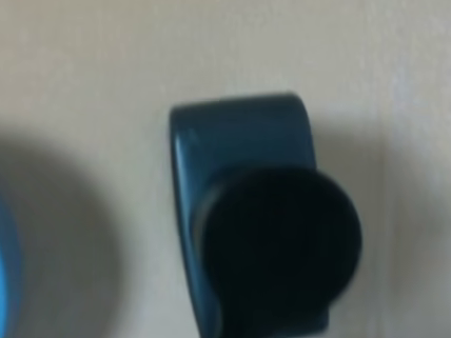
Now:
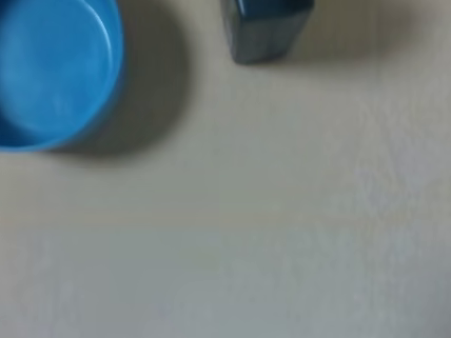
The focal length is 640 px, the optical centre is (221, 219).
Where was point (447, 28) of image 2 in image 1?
out of view
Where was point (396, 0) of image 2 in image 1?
[433, 185]
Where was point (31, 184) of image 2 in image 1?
out of view
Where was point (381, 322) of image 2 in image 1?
out of view
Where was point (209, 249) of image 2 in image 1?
out of view
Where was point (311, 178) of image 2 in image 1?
out of view
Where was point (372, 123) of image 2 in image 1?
out of view
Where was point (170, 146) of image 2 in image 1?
out of view
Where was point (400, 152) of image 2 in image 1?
out of view
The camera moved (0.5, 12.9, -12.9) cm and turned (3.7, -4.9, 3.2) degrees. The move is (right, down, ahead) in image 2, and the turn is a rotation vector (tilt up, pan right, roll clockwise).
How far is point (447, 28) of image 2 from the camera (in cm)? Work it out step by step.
Same point in image 1: out of view, so can't triangulate
Depth by eye ≈ 39.0 cm
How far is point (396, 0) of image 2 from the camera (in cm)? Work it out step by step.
Same point in image 1: (433, 185)
Lens distortion: small
With the camera's turn undone = (433, 185) rotated by (-3.7, 4.9, -3.2) degrees = (494, 212)
Parallax in y = 212 - 0 = 212 px
Pixels from centre = 212 - 219 = -7 px
Depth = (focal length × move down - pixels from centre × move ahead) / parallax = (640 × 12.9 - (-7) × (-12.9)) / 212 = (8256 - 90.3) / 212 = 8165.7 / 212 = 38.5 cm
